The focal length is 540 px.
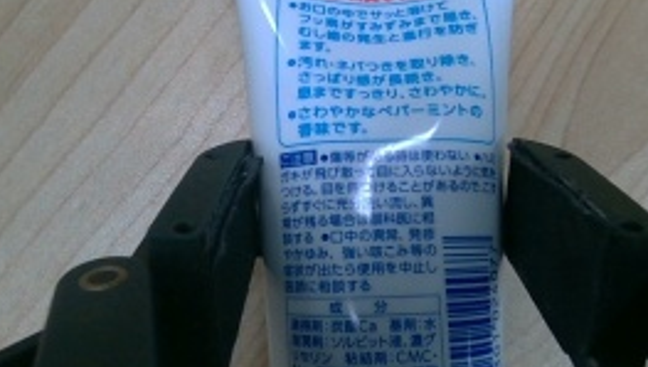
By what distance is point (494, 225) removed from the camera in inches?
3.31

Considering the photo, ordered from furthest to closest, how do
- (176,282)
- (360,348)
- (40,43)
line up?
(40,43) → (360,348) → (176,282)

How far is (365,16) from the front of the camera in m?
0.103

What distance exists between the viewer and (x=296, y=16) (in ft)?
0.336

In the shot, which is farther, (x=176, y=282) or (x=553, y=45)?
(x=553, y=45)

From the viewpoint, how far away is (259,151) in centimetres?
8.8

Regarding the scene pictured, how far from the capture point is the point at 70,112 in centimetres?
11.8

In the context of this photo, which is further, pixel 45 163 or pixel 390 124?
pixel 45 163

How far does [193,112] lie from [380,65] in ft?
0.145

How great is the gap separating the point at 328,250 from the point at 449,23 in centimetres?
5.0

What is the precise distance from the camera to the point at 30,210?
4.66 inches

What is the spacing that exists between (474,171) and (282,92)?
35mm

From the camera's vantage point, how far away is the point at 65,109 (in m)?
0.118

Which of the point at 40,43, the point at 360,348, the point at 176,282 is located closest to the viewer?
the point at 176,282

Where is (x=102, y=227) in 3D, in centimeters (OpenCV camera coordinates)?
(-4.9, 1.0, 11.9)

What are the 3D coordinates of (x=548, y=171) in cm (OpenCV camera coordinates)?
(3.5, -0.2, 8.3)

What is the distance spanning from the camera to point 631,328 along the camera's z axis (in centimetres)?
7.2

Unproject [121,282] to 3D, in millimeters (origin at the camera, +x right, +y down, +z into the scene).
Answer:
(-25, 12, 66)

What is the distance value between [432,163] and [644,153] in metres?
0.060

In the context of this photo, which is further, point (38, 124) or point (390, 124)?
point (38, 124)

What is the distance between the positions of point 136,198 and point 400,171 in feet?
0.198

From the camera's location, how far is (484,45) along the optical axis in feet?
0.334
